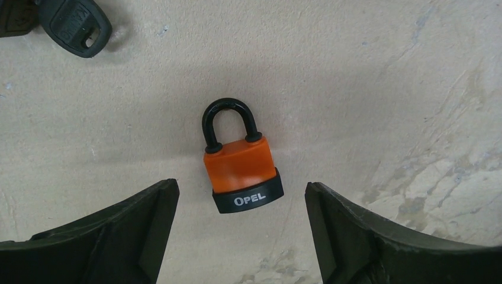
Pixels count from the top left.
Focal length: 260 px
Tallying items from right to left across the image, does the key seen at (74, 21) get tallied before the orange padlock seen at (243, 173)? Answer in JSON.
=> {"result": "no"}
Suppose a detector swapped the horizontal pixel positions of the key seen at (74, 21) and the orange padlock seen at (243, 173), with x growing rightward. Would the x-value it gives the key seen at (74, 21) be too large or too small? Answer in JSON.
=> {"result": "too large"}
